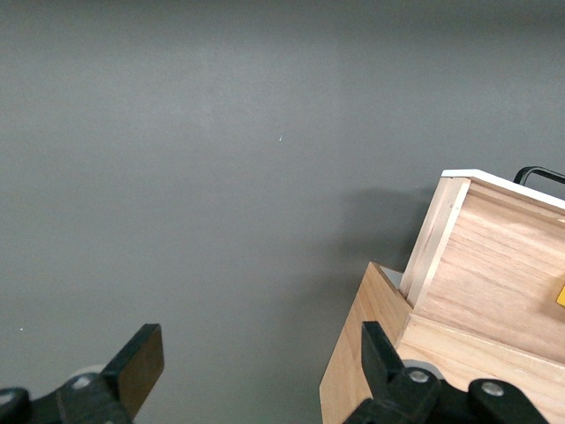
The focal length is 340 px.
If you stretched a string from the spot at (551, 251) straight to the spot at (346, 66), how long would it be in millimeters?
377 millimetres
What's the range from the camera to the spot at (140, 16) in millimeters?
515 millimetres
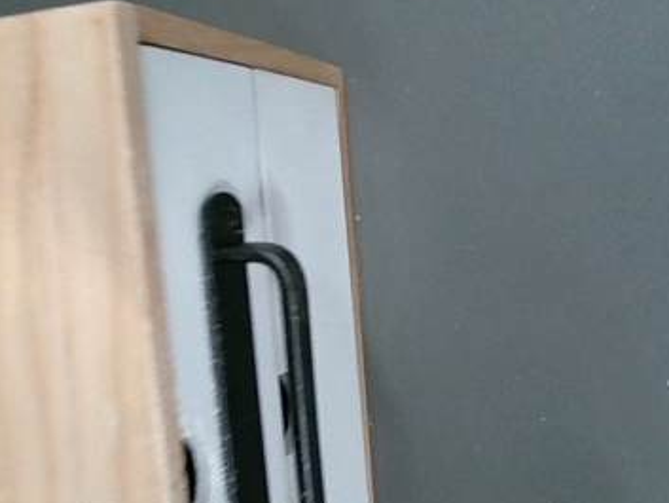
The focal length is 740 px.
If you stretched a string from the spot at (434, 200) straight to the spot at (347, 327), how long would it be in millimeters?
89 millimetres
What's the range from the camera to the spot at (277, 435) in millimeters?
306 millimetres
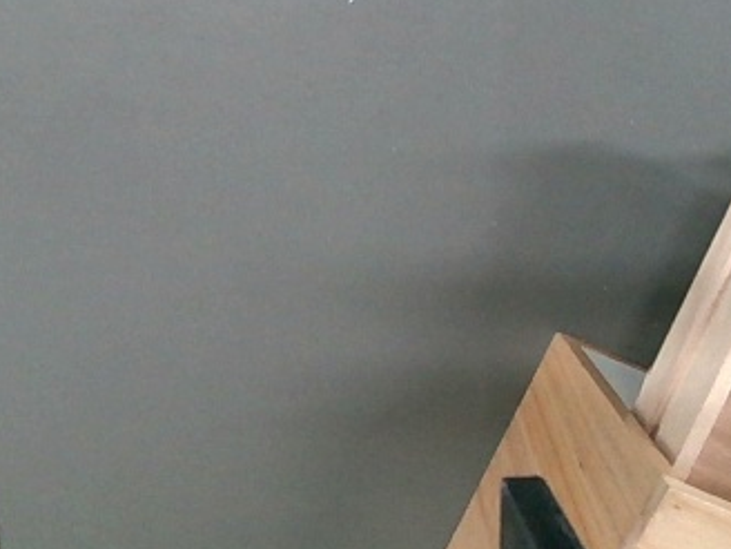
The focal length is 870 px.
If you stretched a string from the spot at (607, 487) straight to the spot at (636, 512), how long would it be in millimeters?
35 millimetres
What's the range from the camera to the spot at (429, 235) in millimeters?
557 millimetres
